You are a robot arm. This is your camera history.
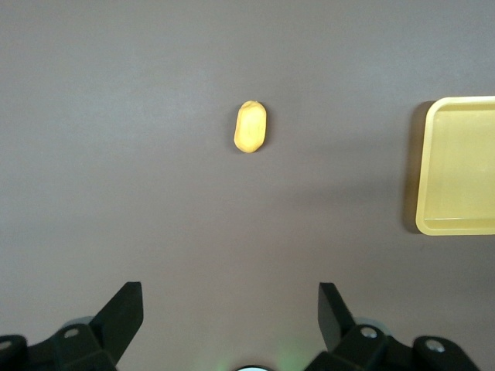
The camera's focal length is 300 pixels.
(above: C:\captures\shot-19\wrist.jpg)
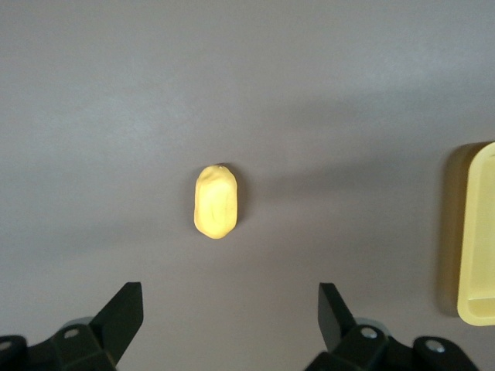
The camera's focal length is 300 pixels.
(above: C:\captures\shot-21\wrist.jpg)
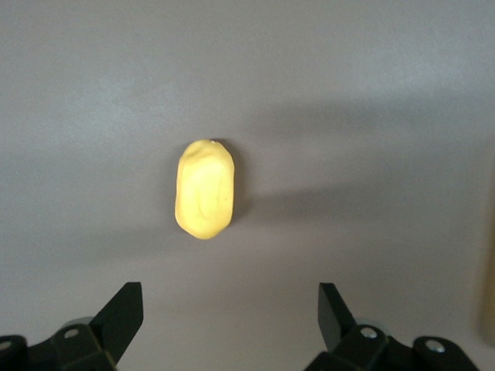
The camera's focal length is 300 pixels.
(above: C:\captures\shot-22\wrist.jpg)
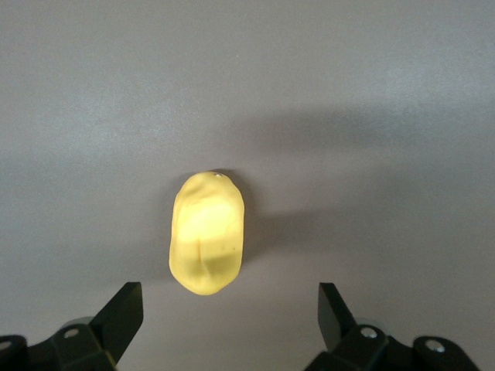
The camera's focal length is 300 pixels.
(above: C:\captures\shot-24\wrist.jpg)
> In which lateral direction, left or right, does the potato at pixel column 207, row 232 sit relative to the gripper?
Left.
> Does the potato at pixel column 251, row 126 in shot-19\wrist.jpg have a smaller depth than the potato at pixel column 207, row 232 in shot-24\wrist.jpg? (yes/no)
No.
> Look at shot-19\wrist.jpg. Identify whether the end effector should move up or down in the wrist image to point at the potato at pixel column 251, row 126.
Up.
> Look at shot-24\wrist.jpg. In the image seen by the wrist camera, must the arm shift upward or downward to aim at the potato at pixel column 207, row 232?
Up.
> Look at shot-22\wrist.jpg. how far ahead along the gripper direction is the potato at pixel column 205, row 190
9.2 cm.
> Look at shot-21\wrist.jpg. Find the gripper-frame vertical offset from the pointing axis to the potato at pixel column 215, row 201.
Up: 3.1 cm.
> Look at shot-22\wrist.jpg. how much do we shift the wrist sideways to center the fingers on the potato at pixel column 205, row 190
Left: 2.7 cm.
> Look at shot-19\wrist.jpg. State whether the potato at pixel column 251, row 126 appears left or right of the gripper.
Right.
